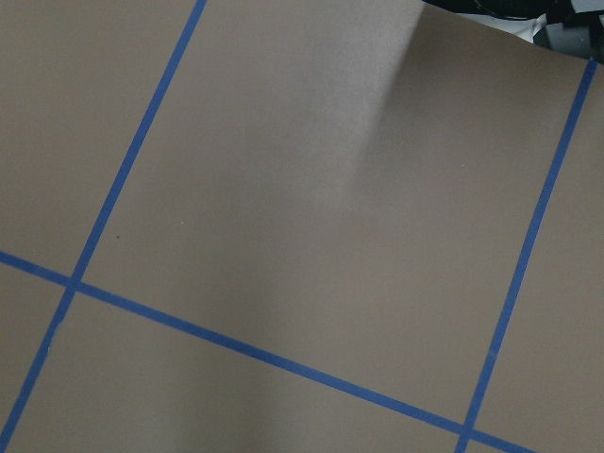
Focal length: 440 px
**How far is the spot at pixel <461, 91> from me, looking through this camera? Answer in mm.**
448 mm.

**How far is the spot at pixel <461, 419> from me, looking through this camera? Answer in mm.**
432 mm.

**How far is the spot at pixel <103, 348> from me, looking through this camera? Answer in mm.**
414 mm.

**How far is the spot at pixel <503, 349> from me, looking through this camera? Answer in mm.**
438 mm.

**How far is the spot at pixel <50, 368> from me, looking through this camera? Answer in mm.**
410 mm.

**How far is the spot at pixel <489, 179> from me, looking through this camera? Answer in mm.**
445 mm.

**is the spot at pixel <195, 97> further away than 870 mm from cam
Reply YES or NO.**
NO.

